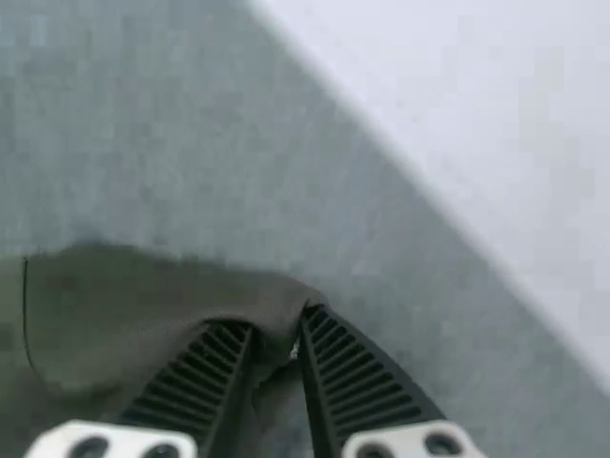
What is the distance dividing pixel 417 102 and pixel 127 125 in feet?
0.837

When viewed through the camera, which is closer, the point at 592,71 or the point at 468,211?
the point at 592,71

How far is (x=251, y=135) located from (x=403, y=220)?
0.541 feet

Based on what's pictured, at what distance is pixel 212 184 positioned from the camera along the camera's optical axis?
353mm

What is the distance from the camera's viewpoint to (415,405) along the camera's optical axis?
8.6 cm

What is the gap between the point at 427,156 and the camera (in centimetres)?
42.3

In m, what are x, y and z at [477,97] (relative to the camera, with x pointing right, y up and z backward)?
(0.139, 0.113, -0.370)

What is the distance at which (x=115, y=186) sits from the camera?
324mm

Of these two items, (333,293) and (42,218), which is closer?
(42,218)

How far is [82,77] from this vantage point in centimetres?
34.3

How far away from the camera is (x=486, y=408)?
1.245 ft

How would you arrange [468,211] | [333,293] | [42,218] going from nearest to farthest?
[42,218] < [333,293] < [468,211]

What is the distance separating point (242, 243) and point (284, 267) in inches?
1.55

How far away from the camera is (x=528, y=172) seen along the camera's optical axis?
377 mm

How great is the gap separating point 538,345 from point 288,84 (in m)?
0.355

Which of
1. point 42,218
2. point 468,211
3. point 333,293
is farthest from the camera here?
point 468,211

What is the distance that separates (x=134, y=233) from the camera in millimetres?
317

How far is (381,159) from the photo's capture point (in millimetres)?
433

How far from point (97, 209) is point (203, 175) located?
0.083 metres

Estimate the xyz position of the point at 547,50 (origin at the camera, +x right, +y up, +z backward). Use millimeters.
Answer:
(181, 140, -336)

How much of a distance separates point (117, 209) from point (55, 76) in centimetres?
11.9

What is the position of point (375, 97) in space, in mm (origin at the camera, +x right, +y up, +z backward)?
(60, 130, -426)
